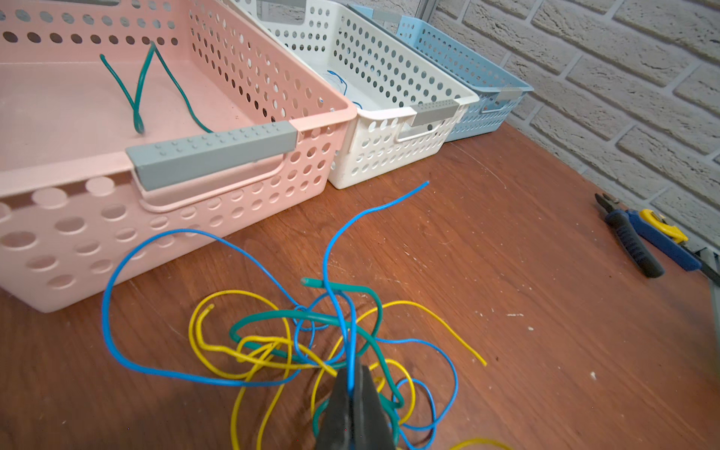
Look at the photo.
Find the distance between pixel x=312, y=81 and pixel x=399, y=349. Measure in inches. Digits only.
7.9
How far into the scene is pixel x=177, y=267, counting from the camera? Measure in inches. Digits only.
6.5
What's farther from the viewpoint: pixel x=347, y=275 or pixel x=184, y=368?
pixel x=347, y=275
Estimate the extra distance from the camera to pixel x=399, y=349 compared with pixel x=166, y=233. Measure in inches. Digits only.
1.2
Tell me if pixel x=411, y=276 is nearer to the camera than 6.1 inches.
Nope
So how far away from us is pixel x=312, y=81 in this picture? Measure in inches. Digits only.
8.0
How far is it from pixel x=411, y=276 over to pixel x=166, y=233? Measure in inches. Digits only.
6.8
